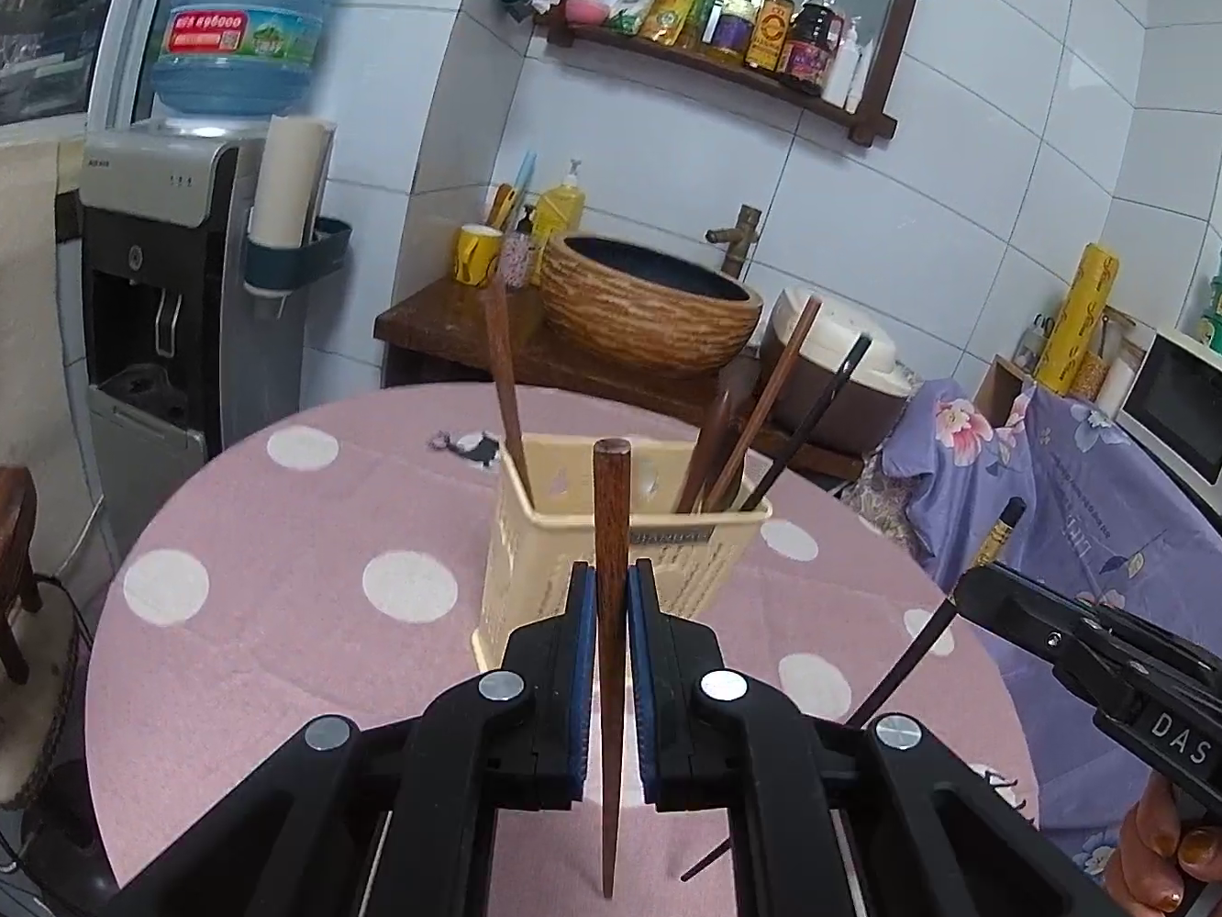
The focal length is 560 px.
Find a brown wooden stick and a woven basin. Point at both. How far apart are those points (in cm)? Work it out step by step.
Brown wooden stick: pixel (613, 453), depth: about 11.0 cm
Woven basin: pixel (638, 305), depth: about 78.2 cm
Difference across the image: about 18.9 cm
Depth difference = 78.2 - 11.0 = 67.2 cm
Distance = sqrt(difference across the image^2 + depth difference^2) = sqrt(18.9^2 + 67.2^2) = 69.8 cm
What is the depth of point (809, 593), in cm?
49.9
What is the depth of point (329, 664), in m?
0.295
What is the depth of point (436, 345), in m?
0.798
